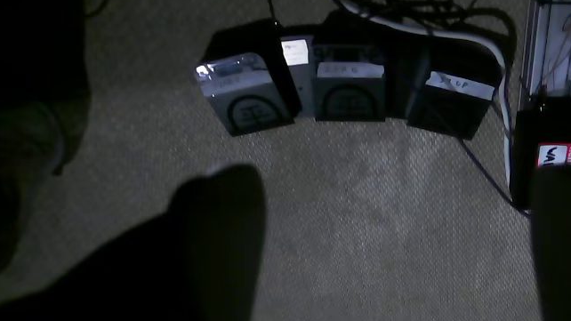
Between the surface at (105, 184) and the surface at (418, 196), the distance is 51cm.
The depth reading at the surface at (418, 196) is 79cm.
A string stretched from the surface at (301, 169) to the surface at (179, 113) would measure 20cm.
